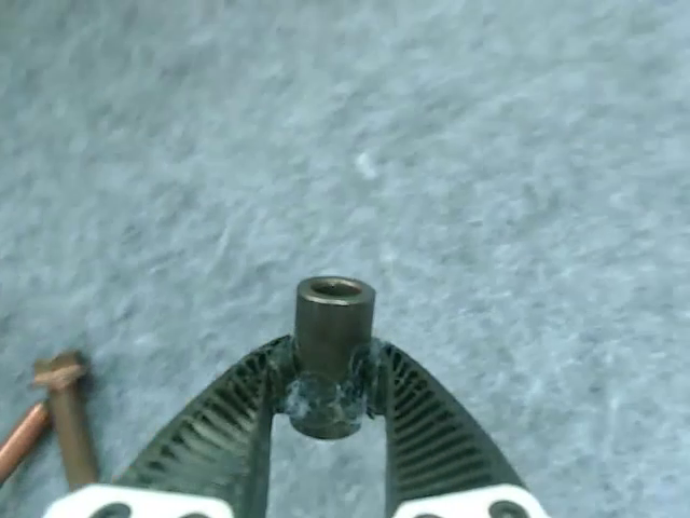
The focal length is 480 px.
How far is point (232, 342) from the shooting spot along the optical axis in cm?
16.6

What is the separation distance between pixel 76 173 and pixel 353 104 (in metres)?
0.11

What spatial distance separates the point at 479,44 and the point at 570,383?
0.11m

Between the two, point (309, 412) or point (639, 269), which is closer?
point (309, 412)

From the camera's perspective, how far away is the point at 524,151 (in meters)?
0.15

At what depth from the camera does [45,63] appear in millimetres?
190

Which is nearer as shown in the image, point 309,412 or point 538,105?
point 309,412

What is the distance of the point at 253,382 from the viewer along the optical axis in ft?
0.34

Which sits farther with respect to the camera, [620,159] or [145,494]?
[620,159]

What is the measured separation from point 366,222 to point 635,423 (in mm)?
99

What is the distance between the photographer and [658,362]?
0.460ft

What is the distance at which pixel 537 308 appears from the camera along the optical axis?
0.15 metres

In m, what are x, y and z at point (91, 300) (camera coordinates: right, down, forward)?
(-0.097, 0.015, 0.178)

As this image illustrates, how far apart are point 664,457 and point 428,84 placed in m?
0.13

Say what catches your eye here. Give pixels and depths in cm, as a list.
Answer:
- sleeve (333, 318): 10.5 cm

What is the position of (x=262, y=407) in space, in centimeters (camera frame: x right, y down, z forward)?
(-1.9, 3.0, 9.9)

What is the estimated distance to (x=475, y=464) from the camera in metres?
0.08

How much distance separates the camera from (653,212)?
0.14 metres
